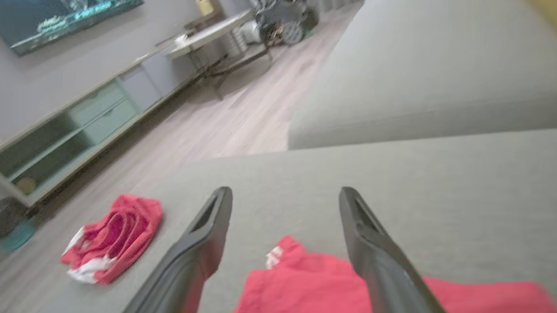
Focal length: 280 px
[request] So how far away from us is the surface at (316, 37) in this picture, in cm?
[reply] 265.5 cm.
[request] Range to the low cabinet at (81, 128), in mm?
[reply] 1898 mm.
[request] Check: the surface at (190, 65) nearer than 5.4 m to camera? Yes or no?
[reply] Yes.
